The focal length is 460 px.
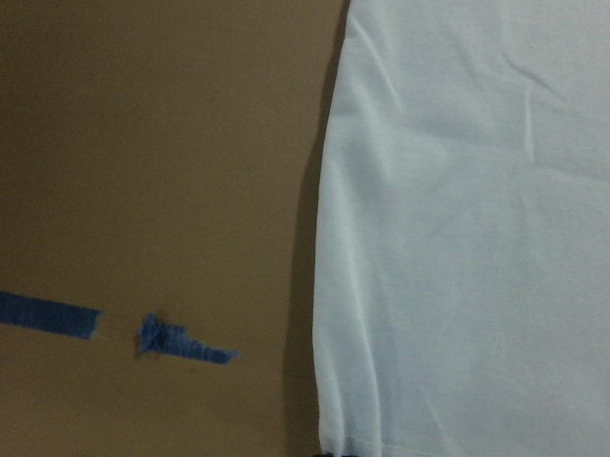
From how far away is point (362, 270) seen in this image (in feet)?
0.572

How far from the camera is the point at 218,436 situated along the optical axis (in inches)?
6.33

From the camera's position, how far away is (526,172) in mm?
190

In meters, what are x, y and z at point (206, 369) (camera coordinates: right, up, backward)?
(-0.035, -0.050, -0.162)

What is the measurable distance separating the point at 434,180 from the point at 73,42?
0.144 meters

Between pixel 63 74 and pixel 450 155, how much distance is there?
148 mm

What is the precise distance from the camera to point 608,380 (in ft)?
0.618

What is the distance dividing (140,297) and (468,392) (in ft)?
0.419

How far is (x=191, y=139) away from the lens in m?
0.170

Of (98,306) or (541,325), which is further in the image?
(541,325)

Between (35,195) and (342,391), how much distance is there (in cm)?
12.8

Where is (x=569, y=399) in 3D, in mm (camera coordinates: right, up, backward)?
(107, -69, -185)

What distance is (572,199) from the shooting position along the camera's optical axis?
0.630 feet

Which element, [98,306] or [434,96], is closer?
[98,306]

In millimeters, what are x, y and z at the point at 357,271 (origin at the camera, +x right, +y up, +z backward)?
(20, -16, -174)

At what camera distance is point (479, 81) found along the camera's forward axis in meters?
0.190

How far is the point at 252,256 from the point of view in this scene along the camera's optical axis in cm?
16.9

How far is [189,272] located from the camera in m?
0.165

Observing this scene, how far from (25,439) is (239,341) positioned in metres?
0.077

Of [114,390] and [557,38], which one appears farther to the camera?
[557,38]
